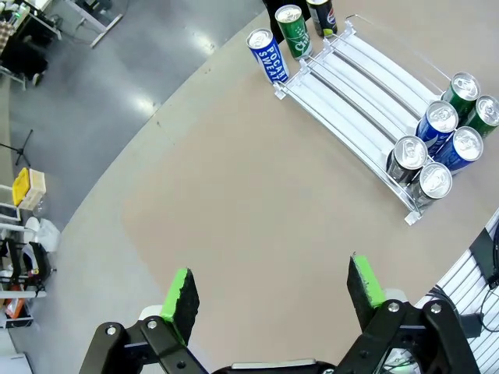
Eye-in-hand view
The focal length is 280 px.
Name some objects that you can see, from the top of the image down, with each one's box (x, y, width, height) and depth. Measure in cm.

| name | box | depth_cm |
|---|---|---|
| black soda can | [306, 0, 32, 37] | 49.1 |
| green soda can | [275, 5, 38, 55] | 46.2 |
| blue soda can | [246, 28, 43, 55] | 47.4 |
| green soda can | [441, 72, 39, 47] | 32.0 |
| blue soda can | [416, 101, 42, 56] | 33.0 |
| blue soda can | [434, 126, 49, 49] | 31.1 |
| black soda can | [387, 136, 41, 49] | 35.5 |
| yellow container | [18, 169, 28, 41] | 216.2 |

